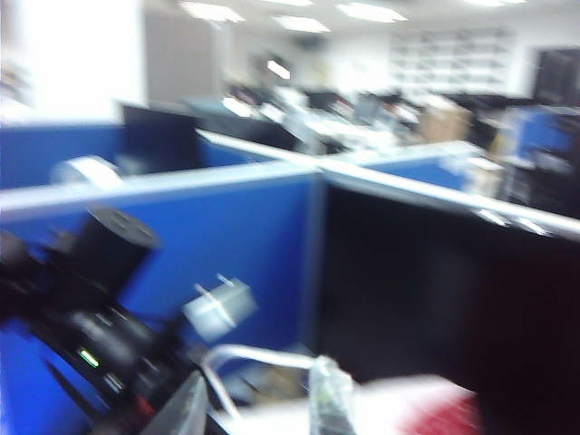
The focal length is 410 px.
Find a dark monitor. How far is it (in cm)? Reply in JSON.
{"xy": [161, 140], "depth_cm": 110.0}
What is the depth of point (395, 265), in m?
0.502
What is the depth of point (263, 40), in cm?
515.3
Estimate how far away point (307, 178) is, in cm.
87.7
